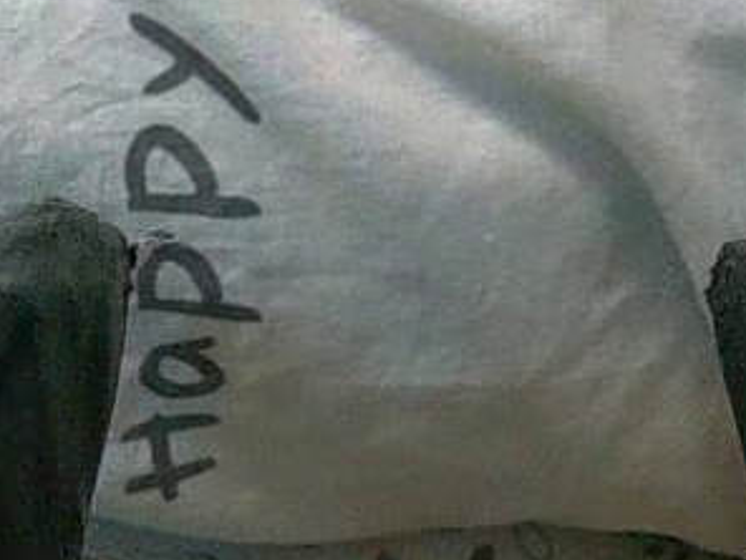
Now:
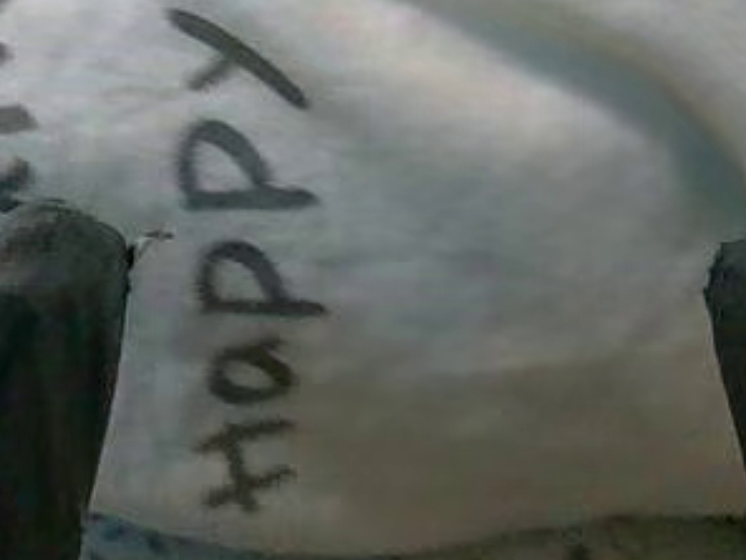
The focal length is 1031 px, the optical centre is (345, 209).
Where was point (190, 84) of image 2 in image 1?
[145, 88]
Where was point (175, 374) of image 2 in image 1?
hidden
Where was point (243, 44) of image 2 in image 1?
[201, 54]
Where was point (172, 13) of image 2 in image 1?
[134, 17]
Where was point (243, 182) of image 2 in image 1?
[190, 188]
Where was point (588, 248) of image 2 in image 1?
[514, 278]
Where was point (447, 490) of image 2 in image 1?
[360, 491]
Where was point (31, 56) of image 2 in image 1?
out of view
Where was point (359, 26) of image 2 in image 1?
[314, 48]
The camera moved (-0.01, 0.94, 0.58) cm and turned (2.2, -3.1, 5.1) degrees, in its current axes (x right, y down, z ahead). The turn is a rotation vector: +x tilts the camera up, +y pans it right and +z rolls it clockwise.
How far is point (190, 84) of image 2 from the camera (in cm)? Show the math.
In image 1: (145, 88)
Lens distortion: small
With the camera's turn undone = (145, 88) rotated by (-2.2, 3.1, -5.1) degrees = (195, 144)
Parallax in y = 144 - 84 = 60 px
Pixels from centre = 144 - 209 = -65 px
Depth = (focal length * move down - pixels from centre * move ahead) / parallax = (1031 * 0.94 - (-65) * 0.58) / 60 = (969.14 - (-37.7)) / 60 = 1006.84 / 60 = 16.8 cm
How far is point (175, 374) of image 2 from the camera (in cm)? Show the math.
In image 1: hidden, so can't triangulate
Depth: about 17.6 cm
